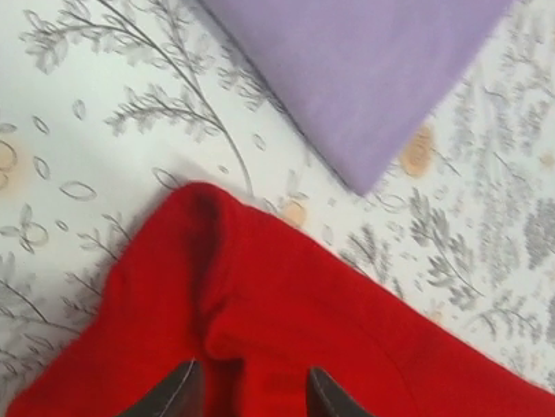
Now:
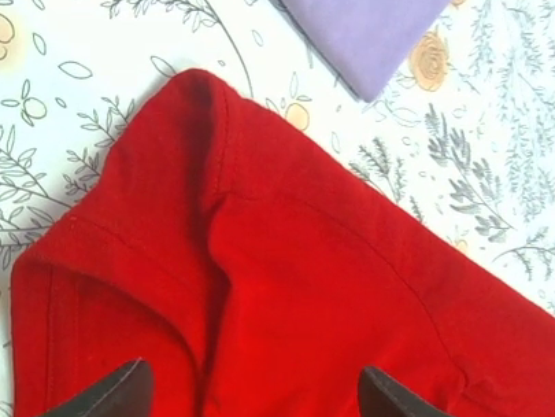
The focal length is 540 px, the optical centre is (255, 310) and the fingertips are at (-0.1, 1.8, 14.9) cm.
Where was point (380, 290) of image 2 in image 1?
[363, 369]
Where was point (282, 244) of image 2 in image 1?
[278, 340]
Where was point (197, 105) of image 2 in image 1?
[201, 217]
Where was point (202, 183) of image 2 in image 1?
[203, 290]
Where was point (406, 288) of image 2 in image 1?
[388, 361]
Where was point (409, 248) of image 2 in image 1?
[391, 325]
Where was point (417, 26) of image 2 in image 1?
[411, 124]
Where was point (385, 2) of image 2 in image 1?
[384, 104]
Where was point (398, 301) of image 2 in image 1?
[378, 377]
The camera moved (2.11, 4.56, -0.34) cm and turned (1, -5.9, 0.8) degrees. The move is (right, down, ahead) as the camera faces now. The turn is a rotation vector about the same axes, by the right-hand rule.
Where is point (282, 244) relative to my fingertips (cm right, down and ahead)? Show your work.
Same point in image 1: (278, 340)
Lens distortion: small
Without the rotation = (278, 340) rotated by (-1, 5.9, -0.8) degrees = (335, 349)
Shift in y = 349 − 244 = 105 px
Pixels from centre = 349 − 310 = 39 px
Depth = (focal length × move down − pixels from centre × move ahead) / shift = (540 × 4.56 − 39 × (-0.34)) / 105 = (2462.4 − (-13.26)) / 105 = 2475.66 / 105 = 23.6 cm
Right of the camera = (x − centre x) × depth / focal length = (282 − 255) × 23.6 / 540 = 1.2 cm
Down from the camera = (y − centre y) × depth / focal length = (244 − 310) × 23.6 / 540 = -2.9 cm
From the fingertips = (right, down, depth) − fingertips = (1.2, -2.9, 23.6) − (-0.1, 1.8, 14.9) = (1.3, -4.7, 8.7) cm
Would the fingertips close on that exact spot? no
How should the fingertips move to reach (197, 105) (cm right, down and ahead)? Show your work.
Same point in image 1: (201, 217)
Lens distortion: small
Without the rotation = (201, 217) rotated by (-1, 5.9, -0.8) degrees = (256, 227)
Shift in y = 227 − 105 = 122 px
Pixels from centre = 227 − 310 = -83 px
Depth = (focal length × move down − pixels from centre × move ahead) / shift = (540 × 4.56 − (-83) × (-0.34)) / 122 = (2462.4 − 28.22) / 122 = 2434.18 / 122 = 20.0 cm
Right of the camera = (x − centre x) × depth / focal length = (197 − 255) × 20.0 / 540 = -2.1 cm
Down from the camera = (y − centre y) × depth / focal length = (105 − 310) × 20.0 / 540 = -7.6 cm
From the fingertips = (right, down, depth) − fingertips = (-2.1, -7.6, 20.0) − (-0.1, 1.8, 14.9) = (-2.0, -9.4, 5.1) cm
Would the fingertips close on that exact spot? no
